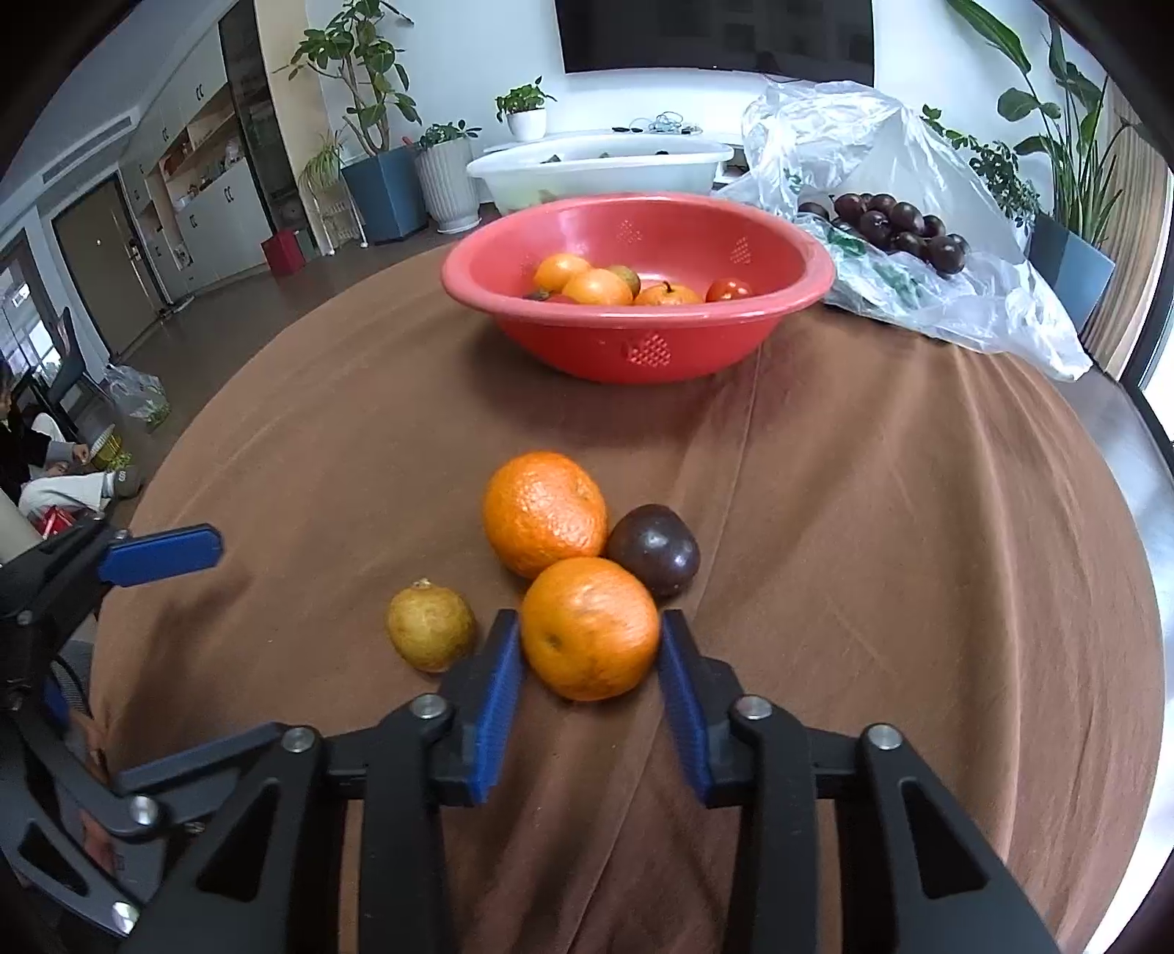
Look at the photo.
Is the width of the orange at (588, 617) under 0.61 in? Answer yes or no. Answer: no
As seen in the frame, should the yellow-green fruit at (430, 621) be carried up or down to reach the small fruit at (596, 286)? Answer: up
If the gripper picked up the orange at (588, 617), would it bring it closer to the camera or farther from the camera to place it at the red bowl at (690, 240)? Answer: farther
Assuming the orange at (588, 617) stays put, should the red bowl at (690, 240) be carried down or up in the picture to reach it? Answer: down
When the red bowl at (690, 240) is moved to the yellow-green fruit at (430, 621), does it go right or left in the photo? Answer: left
